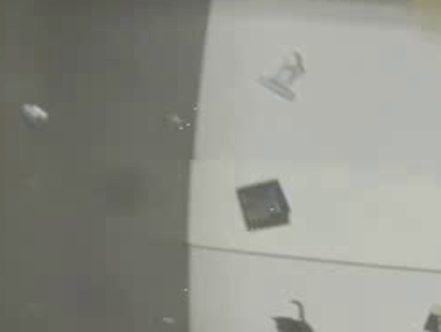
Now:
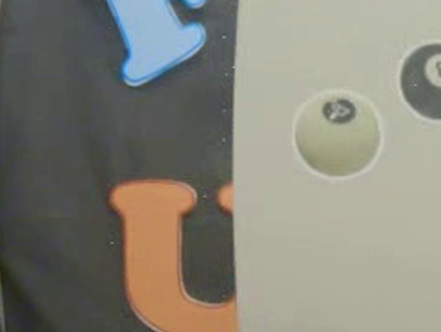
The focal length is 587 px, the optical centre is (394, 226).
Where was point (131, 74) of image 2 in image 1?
out of view
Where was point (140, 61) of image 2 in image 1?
out of view
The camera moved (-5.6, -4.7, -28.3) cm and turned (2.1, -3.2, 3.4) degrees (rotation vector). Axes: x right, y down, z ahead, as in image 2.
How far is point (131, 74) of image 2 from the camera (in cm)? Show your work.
In image 1: out of view, so can't triangulate
Depth by eye ≈ 93.2 cm
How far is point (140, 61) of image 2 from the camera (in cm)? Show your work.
In image 1: out of view, so can't triangulate
Depth by eye ≈ 93.0 cm
